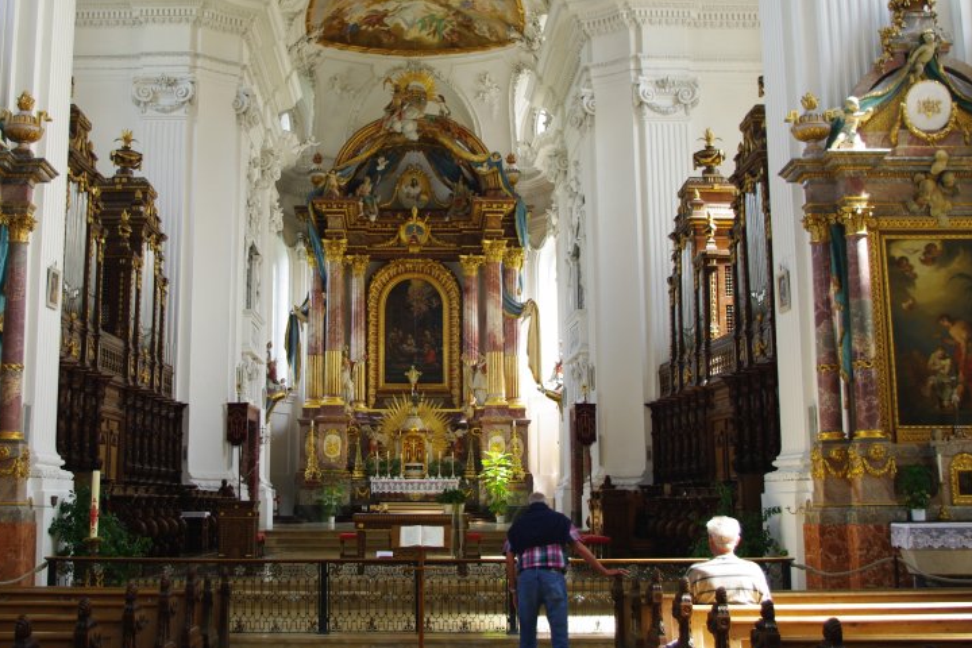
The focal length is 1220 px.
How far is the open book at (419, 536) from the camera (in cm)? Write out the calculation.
Opposite edges: (399, 536), (445, 536)
True size ≈ 35.4 cm
Apparent size = 445 - 399 = 46 px
Depth = focal length · true size / apparent size = 1220 · 35.4 / 46 = 938.9 cm
